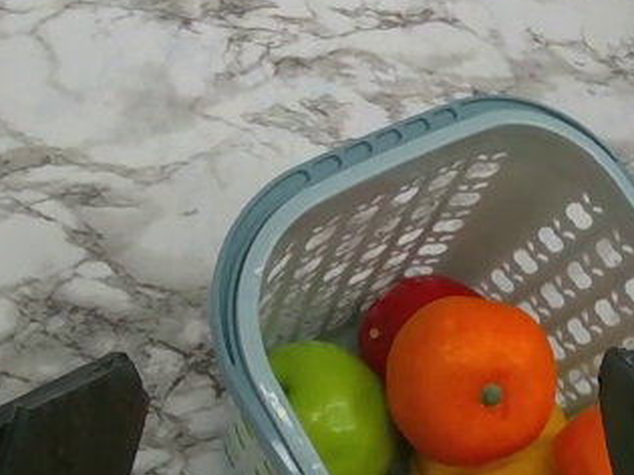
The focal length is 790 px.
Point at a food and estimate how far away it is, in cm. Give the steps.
Pixel: (469, 365)
Edges: (389, 382), (554, 382)
Span in pixels = 554 - 389 = 165 px
Real span ~ 7.1 cm
Distance from the camera = focal length * real span / span in pixels = 790 * 7.1 / 165 = 34.0 cm
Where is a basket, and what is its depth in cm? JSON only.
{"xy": [496, 194], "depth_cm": 37.1}
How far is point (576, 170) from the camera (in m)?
0.35
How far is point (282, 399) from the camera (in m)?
0.25
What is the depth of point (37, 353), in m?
0.39
